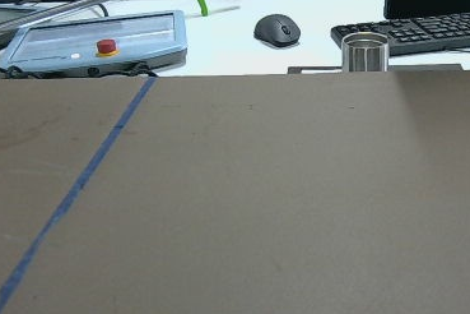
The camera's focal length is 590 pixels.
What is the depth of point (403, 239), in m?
0.41
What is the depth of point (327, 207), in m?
0.44
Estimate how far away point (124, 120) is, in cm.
57.9
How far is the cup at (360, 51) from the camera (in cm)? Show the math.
Physical size ≈ 5.6 cm
Edges: (341, 51), (389, 51)
Size in pixels = 389 - 341 = 48 px
Distance = focal length * physical size / size in pixels = 590 * 5.6 / 48 = 68.8 cm
